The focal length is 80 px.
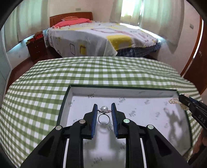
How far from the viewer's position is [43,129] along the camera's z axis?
12.2 centimetres

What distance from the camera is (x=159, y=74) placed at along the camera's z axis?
0.277 meters

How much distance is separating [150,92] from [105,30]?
58.3 cm

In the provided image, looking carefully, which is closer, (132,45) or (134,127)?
(134,127)

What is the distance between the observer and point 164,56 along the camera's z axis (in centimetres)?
120.0

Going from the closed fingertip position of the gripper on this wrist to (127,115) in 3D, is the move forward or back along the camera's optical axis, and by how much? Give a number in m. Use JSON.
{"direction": "forward", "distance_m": 0.037}

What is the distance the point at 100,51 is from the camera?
1.355 feet

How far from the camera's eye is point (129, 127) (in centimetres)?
6.4

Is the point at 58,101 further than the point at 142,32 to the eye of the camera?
No

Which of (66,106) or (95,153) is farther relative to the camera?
(66,106)

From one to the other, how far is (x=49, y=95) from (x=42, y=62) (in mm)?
299

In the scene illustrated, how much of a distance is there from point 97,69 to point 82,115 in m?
0.167

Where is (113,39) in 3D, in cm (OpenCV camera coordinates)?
(4.5, -25.2, 37.2)

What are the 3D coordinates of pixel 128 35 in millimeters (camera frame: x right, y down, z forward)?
(180, -391, 493)

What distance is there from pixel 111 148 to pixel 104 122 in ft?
0.189

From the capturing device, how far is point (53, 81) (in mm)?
221

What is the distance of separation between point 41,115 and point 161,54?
1.869 metres

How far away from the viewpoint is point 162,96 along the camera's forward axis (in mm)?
204

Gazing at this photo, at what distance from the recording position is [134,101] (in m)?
0.192

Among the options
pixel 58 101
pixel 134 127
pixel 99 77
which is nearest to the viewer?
pixel 134 127

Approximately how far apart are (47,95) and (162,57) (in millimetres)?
1840

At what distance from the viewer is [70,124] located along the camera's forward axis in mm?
143

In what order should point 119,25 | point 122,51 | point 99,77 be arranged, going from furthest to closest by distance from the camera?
point 119,25, point 122,51, point 99,77

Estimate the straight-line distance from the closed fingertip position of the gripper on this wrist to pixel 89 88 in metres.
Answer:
0.068

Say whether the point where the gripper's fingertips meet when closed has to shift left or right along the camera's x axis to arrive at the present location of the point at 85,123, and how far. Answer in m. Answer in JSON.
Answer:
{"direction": "left", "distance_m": 0.018}

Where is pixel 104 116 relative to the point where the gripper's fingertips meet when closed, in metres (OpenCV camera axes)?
(0.000, 0.030, 0.033)

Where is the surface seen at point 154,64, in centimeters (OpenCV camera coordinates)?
(28.3, -12.4, 37.2)
